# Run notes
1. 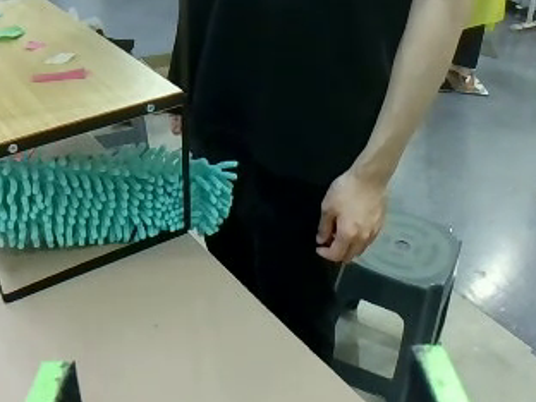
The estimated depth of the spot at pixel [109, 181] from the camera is 60.1 cm.
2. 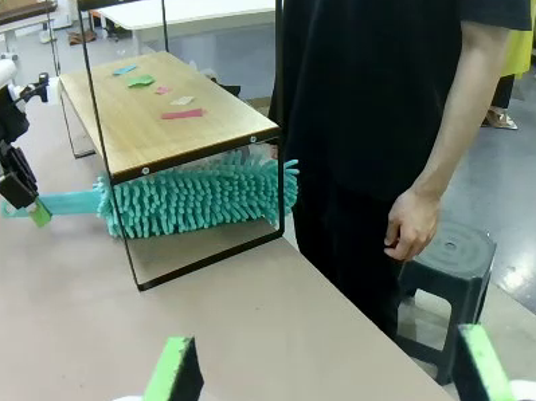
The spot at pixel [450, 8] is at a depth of 55.6 cm.
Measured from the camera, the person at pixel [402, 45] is 60.9 cm away.
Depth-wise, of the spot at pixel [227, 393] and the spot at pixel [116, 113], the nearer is the spot at pixel [227, 393].
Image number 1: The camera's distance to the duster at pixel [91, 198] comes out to 59.3 cm.
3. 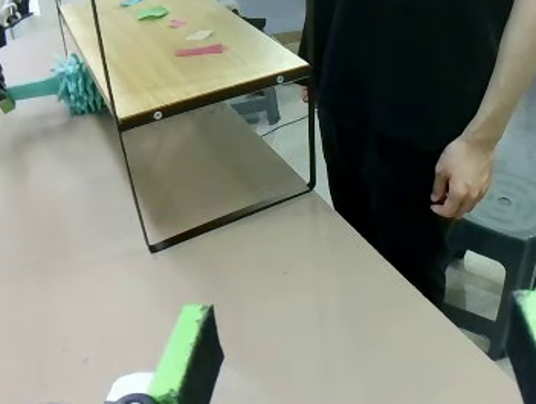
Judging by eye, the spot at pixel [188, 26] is 65.6 cm from the camera.
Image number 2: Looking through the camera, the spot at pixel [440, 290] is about 125.4 cm away.
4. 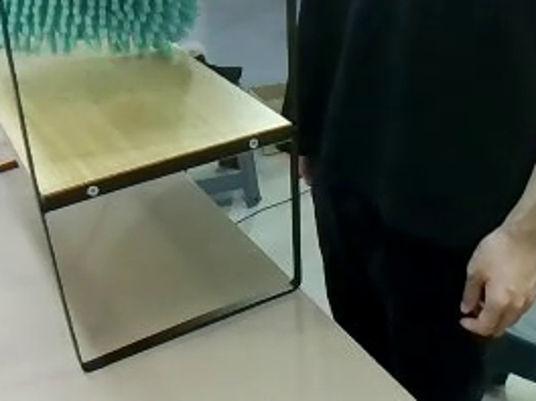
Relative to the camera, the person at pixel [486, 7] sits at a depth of 61.9 cm.
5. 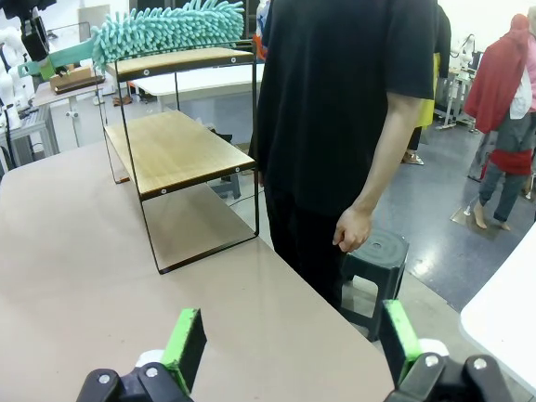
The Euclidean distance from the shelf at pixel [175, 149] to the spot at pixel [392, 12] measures 48.0 cm.
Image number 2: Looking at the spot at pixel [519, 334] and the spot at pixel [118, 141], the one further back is the spot at pixel [519, 334].
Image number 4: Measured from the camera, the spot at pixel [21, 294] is 65.9 cm away.
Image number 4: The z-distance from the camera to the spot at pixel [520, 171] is 68.7 cm.
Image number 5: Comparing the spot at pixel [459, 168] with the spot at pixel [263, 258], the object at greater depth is the spot at pixel [459, 168].
